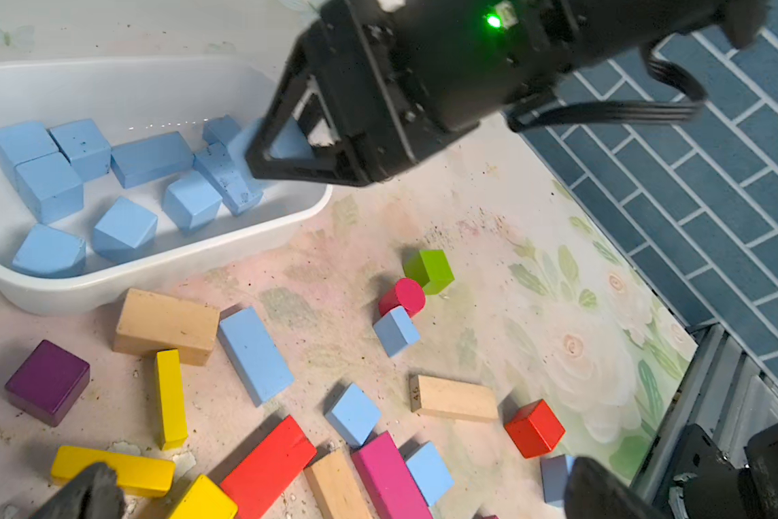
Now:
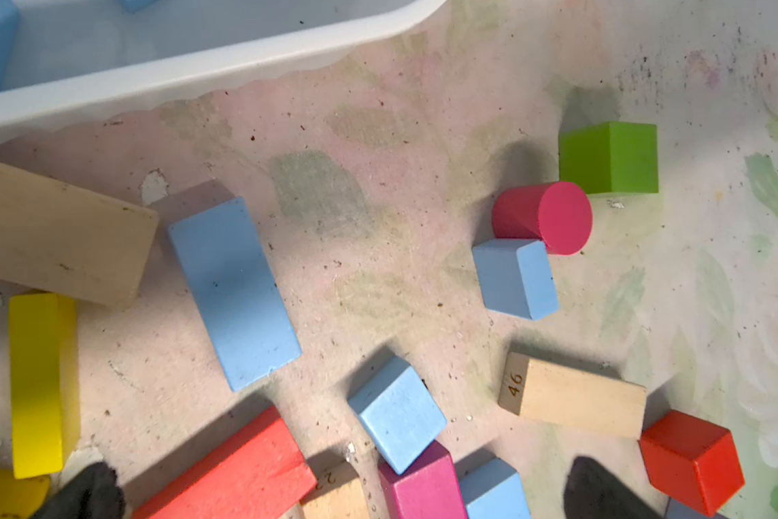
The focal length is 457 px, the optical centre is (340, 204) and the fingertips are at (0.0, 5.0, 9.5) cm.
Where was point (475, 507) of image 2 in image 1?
[411, 462]
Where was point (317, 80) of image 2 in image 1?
[275, 255]
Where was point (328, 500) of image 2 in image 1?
[325, 461]
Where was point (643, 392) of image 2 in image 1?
[492, 391]
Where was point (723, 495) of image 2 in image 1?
[554, 440]
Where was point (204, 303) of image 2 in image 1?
[241, 359]
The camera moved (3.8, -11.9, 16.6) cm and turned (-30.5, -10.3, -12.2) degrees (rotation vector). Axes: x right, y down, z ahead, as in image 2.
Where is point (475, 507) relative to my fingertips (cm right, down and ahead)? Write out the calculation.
In image 1: (411, 462)
Lens distortion: small
Without the rotation = (411, 462) rotated by (30.5, 10.3, 12.2) degrees = (457, 216)
Shift in y = 216 − 507 = -291 px
Pixels from centre = 216 − 204 = 12 px
Depth = (focal length × move down − pixels from centre × move ahead) / shift = (457 × (-11.9) − 12 × 16.6) / (-291) = (-5438.3 − 199.2) / (-291) = -5637.5 / (-291) = 19.4 cm
Right of the camera ≈ 5.7 cm
Down from the camera ≈ 12.0 cm
From the fingertips = (right, down, depth) − fingertips = (5.7, 12.0, 19.4) − (0.0, 5.0, 9.5) = (5.7, 7.0, 9.9) cm
Is that point where the fingertips would close? no
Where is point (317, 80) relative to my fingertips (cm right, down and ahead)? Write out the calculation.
In image 1: (275, 255)
Lens distortion: small, but non-square pixels can throw off triangulation
Depth ≈ 18.9 cm
Right of the camera ≈ -1.0 cm
Down from the camera ≈ -4.8 cm
From the fingertips = (right, down, depth) − fingertips = (-1.0, -4.8, 18.9) − (0.0, 5.0, 9.5) = (-1.0, -9.8, 9.4) cm
Is that point where the fingertips would close? no
